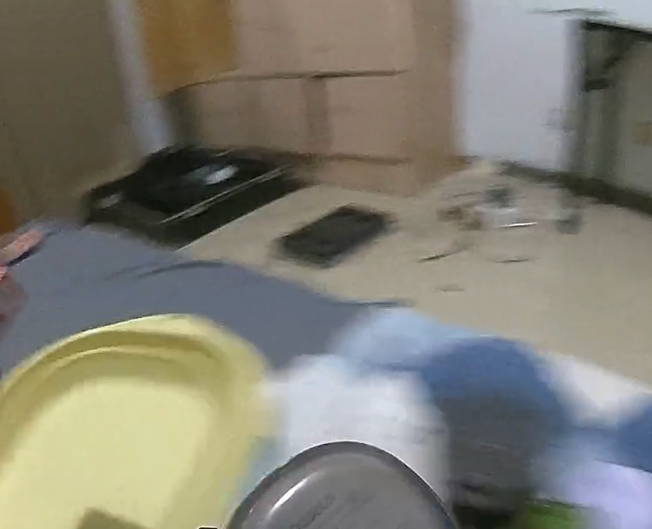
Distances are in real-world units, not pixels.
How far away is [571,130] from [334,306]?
1743 mm

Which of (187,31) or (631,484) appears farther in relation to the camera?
(187,31)

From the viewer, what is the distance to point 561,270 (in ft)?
4.866

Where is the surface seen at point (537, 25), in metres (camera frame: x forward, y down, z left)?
(1.785, -0.979, -0.778)

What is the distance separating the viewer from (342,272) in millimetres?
1571

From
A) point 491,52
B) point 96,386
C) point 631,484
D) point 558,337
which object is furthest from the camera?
point 491,52

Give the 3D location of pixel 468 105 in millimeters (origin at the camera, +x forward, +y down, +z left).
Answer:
(2131, -704, -583)

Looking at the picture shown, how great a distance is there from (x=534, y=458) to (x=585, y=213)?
5.604 ft

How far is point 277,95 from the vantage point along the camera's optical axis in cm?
215.9

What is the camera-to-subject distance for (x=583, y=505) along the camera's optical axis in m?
0.297

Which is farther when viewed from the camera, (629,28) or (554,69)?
(554,69)

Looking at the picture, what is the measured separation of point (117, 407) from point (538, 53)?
77.53 inches

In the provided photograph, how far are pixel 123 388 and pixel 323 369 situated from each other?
0.201m

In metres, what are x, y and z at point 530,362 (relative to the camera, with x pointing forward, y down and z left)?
(0.430, 0.078, -0.178)

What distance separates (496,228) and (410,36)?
2.423ft

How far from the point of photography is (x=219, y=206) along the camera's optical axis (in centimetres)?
192.0

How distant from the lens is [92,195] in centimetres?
215.0

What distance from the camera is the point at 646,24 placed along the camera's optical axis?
1503 mm

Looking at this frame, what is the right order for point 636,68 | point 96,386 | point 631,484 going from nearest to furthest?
point 631,484 → point 96,386 → point 636,68

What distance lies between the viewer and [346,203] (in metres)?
2.029

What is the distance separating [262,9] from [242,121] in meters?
0.556

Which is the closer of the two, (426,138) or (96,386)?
(96,386)

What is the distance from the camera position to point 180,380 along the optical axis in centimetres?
48.3
